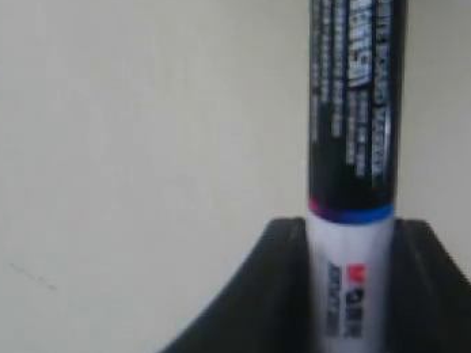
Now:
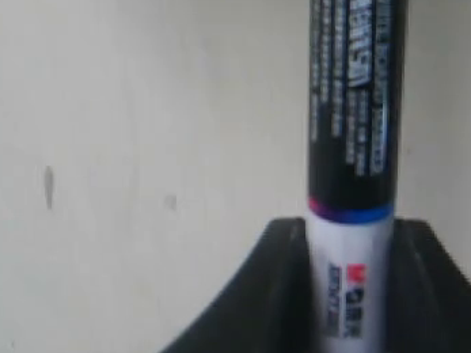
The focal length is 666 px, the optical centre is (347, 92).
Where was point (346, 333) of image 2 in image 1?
moved
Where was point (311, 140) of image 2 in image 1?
moved
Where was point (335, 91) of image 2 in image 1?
moved
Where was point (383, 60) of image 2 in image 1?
moved
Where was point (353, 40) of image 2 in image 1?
moved
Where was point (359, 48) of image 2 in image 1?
moved
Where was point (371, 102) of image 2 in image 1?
moved
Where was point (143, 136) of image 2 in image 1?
out of view
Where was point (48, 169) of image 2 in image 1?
out of view
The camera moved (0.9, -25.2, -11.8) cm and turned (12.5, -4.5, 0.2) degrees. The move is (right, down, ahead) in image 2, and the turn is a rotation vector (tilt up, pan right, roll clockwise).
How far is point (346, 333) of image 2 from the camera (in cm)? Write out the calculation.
In image 1: it moved, so can't triangulate
Depth by eye ≈ 10.6 cm
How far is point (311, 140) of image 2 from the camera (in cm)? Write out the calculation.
In image 1: it moved, so can't triangulate
Depth by eye ≈ 10.0 cm
